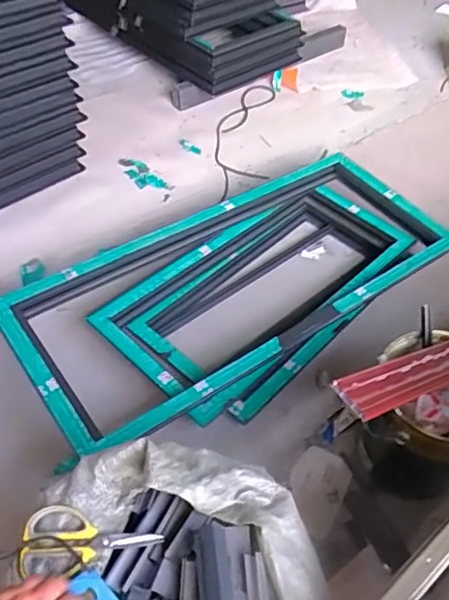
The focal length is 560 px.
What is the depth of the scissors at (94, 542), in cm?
69.8
